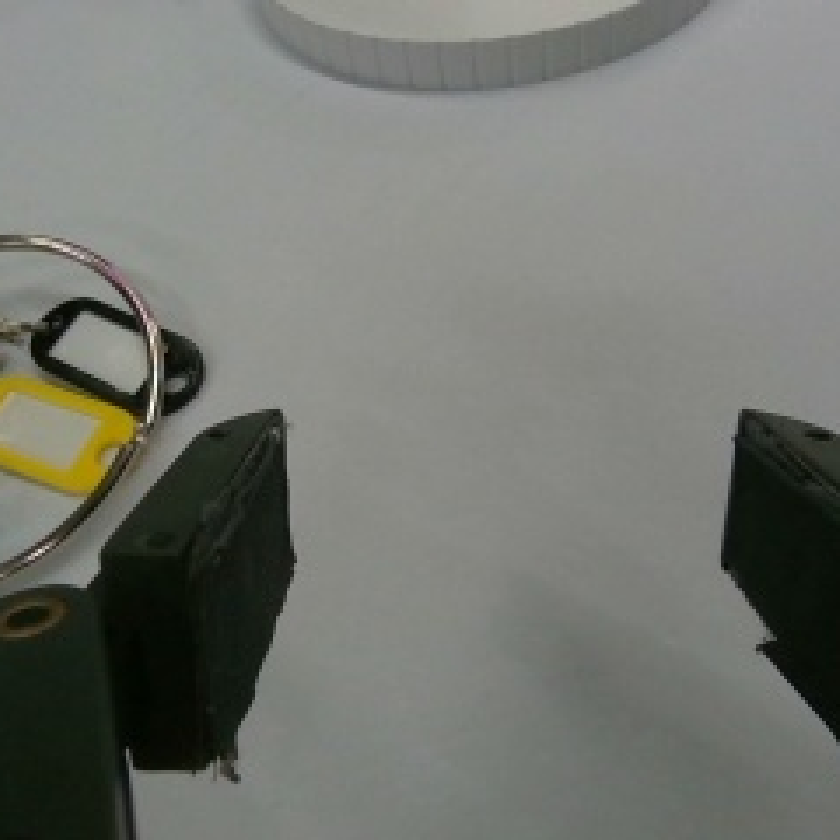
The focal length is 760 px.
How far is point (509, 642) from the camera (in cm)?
14.0
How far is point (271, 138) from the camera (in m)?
0.227
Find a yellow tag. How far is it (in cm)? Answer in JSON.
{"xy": [33, 428], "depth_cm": 17.5}
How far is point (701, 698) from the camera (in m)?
0.132
